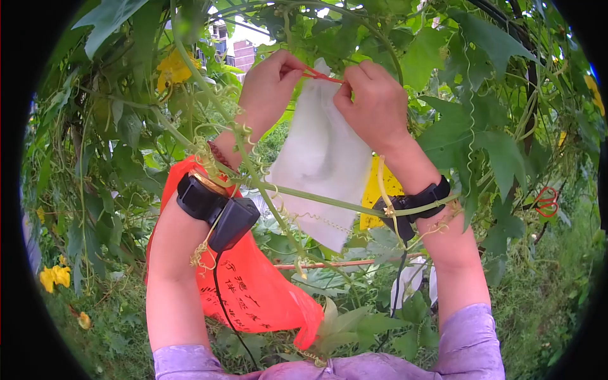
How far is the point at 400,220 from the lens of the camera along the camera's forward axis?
0.228m

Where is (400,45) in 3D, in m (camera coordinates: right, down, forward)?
(0.146, -0.246, 0.255)

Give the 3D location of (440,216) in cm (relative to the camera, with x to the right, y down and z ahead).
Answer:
(15.1, 3.8, 20.3)

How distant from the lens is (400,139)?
20.0cm

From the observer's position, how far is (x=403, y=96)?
0.611ft

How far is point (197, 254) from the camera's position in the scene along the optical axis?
17.7cm

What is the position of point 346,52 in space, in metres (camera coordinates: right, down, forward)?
(0.043, -0.202, 0.243)

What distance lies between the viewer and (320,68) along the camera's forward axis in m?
0.220

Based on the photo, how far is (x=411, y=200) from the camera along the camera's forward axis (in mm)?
225

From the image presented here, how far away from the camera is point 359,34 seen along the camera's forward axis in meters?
0.240

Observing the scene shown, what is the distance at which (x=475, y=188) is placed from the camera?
0.180 metres

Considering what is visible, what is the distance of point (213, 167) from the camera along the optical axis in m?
0.140
